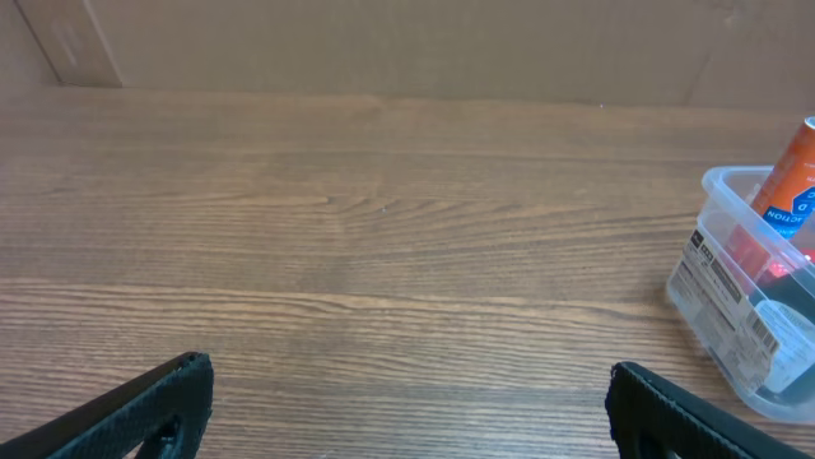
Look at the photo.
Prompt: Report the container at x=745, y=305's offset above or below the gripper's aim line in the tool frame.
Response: 2.7 in down

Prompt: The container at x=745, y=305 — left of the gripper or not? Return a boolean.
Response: False

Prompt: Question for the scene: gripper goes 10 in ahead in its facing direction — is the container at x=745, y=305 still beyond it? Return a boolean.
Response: False

